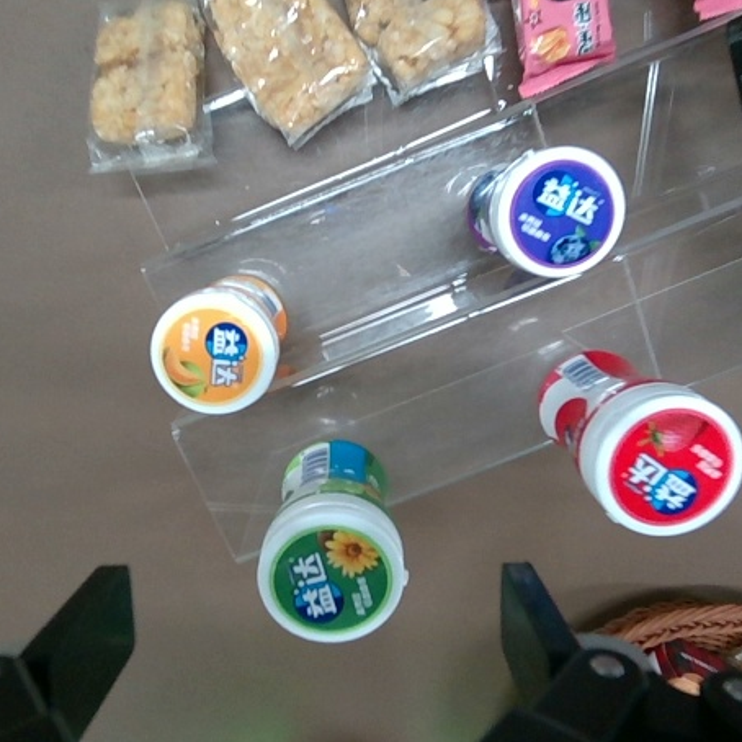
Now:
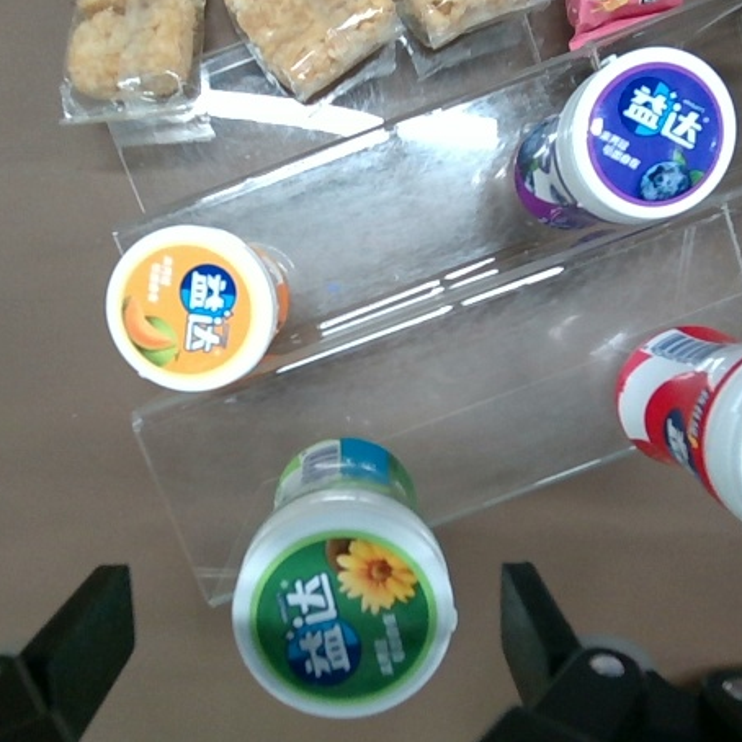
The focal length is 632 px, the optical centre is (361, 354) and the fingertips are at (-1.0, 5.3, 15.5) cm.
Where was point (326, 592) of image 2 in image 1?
[318, 564]
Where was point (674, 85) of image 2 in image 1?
[576, 176]
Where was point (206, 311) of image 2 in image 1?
[226, 356]
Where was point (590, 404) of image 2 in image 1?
[521, 407]
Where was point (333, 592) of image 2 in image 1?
[324, 564]
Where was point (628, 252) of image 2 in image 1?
[548, 292]
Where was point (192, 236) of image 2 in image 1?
[212, 301]
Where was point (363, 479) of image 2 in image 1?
[345, 482]
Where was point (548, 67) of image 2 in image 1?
[497, 120]
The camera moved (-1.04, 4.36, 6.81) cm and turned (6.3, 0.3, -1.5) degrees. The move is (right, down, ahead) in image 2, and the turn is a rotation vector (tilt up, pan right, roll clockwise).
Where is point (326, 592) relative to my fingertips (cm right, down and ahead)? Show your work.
In image 1: (318, 564)
Lens distortion: small
Corrected for the turn = (318, 564) rotated by (-6.3, -0.3, 1.5) degrees = (306, 643)
Disparity in y = 643 - 592 = 51 px
Pixels from centre = 643 - 354 = 289 px
Depth = (focal length * move down - pixels from centre * move ahead) / disparity = (632 * 4.36 - 289 * 6.81) / 51 = (2755.52 - 1968.09) / 51 = 787.43 / 51 = 15.4 cm
Right of the camera = (x - centre x) * depth / focal length = (326 - 361) * 15.4 / 632 = -0.9 cm
Down from the camera = (y - centre y) * depth / focal length = (592 - 354) * 15.4 / 632 = 5.8 cm
From the fingertips = (right, down, depth) - fingertips = (-0.9, 5.8, 15.4) - (-1.0, 5.3, 15.5) = (0.1, 0.5, -0.1) cm
Would the fingertips close on that exact spot? yes
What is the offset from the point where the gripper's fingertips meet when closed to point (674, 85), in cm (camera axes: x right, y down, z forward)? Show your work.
In image 1: (576, 176)
Lens distortion: small
Corrected for the turn = (576, 176) rotated by (-6.3, -0.3, 1.5) degrees = (571, 255)
Disparity in y = 255 - 85 = 170 px
Pixels from centre = 255 - 354 = -99 px
Depth = (focal length * move down - pixels from centre * move ahead) / disparity = (632 * 4.36 - (-99) * 6.81) / 170 = (2755.52 - (-674.19)) / 170 = 3429.71 / 170 = 20.2 cm
Right of the camera = (x - centre x) * depth / focal length = (674 - 361) * 20.2 / 632 = 10.0 cm
Down from the camera = (y - centre y) * depth / focal length = (85 - 354) * 20.2 / 632 = -8.6 cm
From the fingertips = (right, down, depth) - fingertips = (10.0, -8.6, 20.2) - (-1.0, 5.3, 15.5) = (11.0, -13.9, 4.7) cm
Would the fingertips close on that exact spot? no
